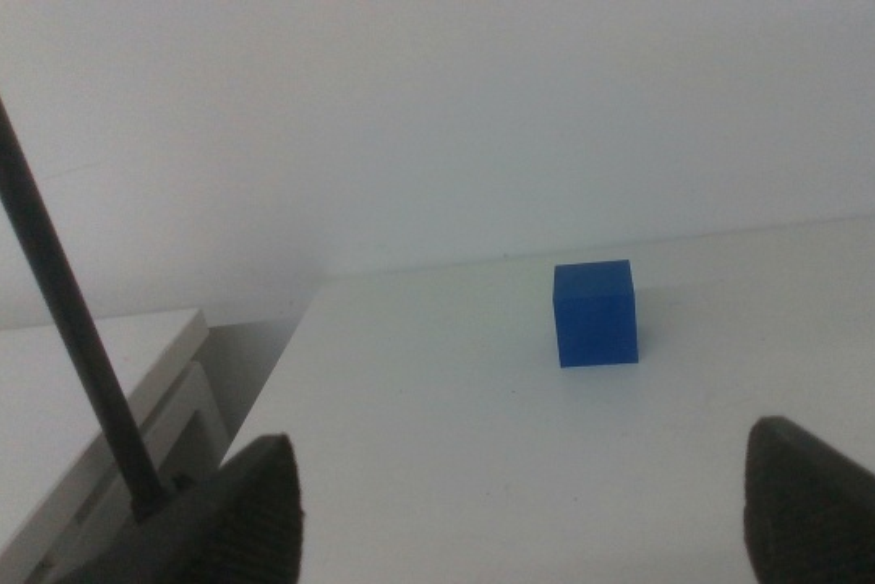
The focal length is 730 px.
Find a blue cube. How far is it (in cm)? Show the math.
Location: (595, 317)
Edge pixels: (590, 264), (599, 366)
Span in the image = sqrt((599 - 590)^2 + (366 - 264)^2) = 102 px
Actual span ≈ 6.7 cm
Depth = focal length * actual span / span in the image = 730 * 6.7 / 102 = 48.0 cm
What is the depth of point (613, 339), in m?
0.466
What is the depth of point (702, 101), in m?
0.593
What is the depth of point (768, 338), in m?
0.477
